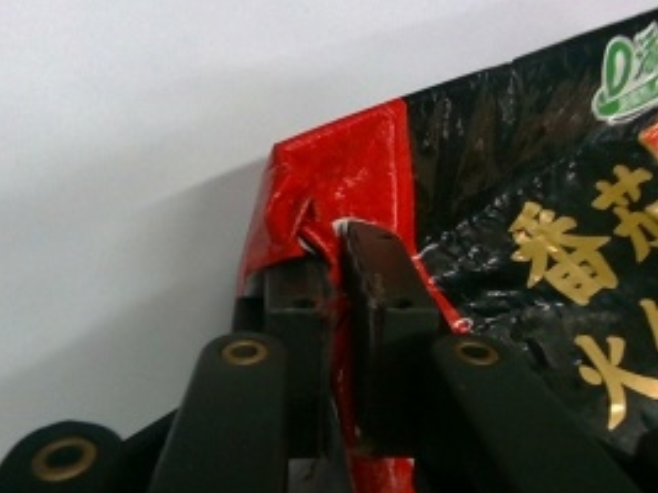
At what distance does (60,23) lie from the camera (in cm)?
13.1

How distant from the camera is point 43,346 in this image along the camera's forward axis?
0.329 ft

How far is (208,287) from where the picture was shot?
0.370 feet

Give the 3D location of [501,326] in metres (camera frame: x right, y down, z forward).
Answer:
(0.031, 0.015, 0.100)

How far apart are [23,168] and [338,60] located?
8.4cm

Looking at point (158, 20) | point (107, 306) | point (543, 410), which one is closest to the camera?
point (543, 410)

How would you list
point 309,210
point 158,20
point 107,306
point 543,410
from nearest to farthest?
point 543,410, point 309,210, point 107,306, point 158,20

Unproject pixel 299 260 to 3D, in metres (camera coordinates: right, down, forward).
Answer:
(-0.005, 0.002, 0.085)

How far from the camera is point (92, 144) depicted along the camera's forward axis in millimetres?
120

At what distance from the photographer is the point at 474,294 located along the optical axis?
0.324ft

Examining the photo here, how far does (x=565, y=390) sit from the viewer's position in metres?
0.10

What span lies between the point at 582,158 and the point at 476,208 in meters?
0.04

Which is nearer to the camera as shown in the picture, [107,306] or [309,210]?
[309,210]

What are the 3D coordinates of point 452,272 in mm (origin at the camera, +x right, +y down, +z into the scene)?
(22, 5, 100)

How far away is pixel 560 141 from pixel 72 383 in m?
0.11

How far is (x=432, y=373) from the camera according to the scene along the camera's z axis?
0.225 ft

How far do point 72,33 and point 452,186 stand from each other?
0.10 m

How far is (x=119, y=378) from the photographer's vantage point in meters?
0.10

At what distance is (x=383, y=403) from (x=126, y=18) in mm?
119

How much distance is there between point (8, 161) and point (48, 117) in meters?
0.01

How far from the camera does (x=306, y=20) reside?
149mm

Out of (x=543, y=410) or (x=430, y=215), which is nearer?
(x=543, y=410)

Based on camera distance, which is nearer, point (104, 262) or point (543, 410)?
point (543, 410)
